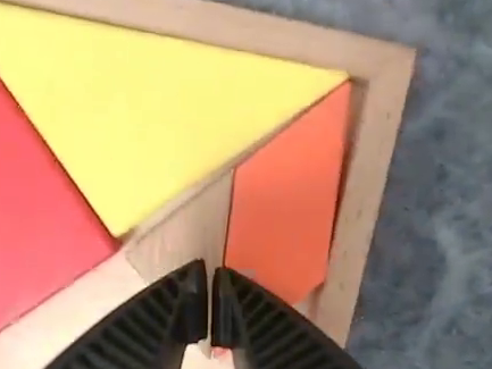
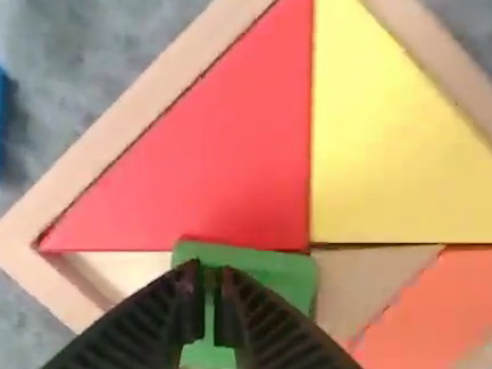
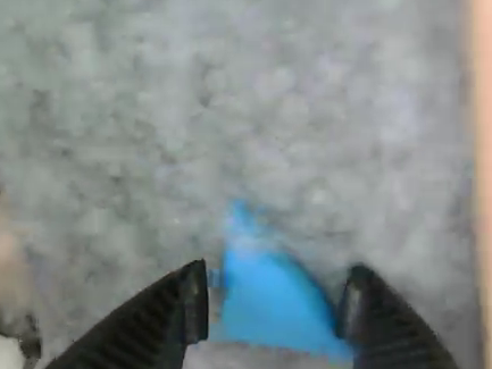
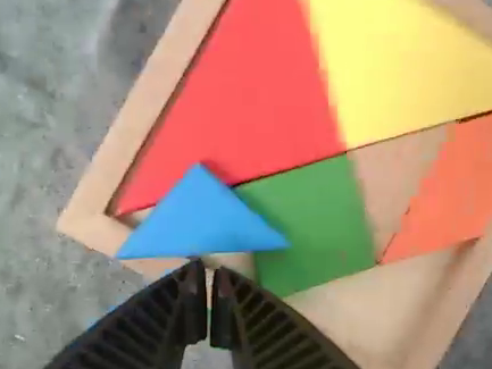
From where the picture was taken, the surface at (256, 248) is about 14.4 cm away.
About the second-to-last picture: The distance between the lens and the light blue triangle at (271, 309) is 12.0 cm.
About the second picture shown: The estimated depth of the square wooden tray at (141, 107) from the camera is 12.5 cm.
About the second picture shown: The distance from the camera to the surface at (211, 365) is 12.8 cm.
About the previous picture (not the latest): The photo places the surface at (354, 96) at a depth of 10.0 cm.
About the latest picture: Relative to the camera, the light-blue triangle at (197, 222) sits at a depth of 14.2 cm.
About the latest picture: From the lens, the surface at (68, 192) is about 14.9 cm away.
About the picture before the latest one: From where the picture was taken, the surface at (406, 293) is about 11.8 cm away.
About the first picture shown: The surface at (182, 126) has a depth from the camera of 12.2 cm.
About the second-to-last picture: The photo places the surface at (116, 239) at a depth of 12.6 cm.
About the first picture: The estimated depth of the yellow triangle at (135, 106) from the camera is 12.2 cm.
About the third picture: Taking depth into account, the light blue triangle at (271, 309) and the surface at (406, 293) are 3.2 cm apart.
